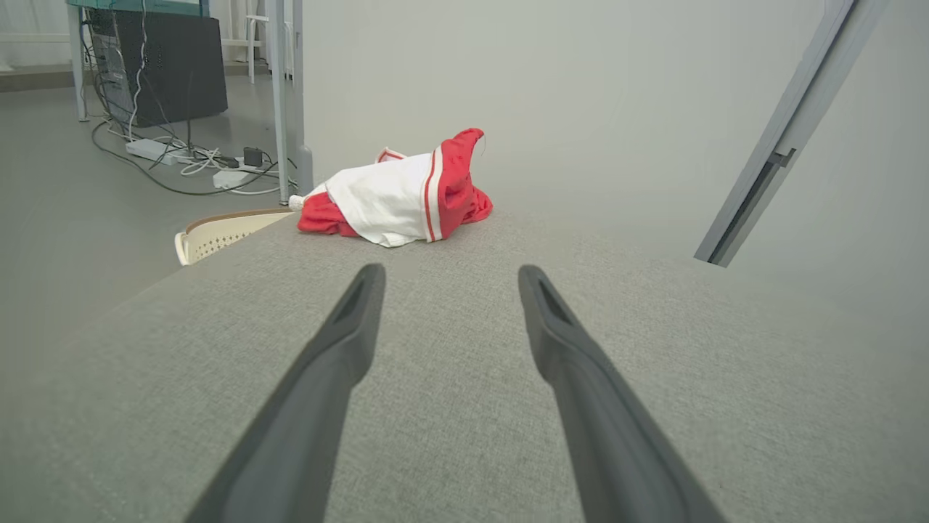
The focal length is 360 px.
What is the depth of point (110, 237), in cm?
97.9
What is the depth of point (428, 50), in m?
0.740
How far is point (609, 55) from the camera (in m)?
0.635
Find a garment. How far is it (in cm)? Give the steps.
Position in the image: (401, 200)
Opposite edges: (300, 220), (471, 180)
Size in pixels = sqrt((471 - 300)^2 + (220 - 180)^2) = 176 px
Physical size ≈ 17.6 cm
Depth = focal length * physical size / size in pixels = 360 * 17.6 / 176 = 36.0 cm
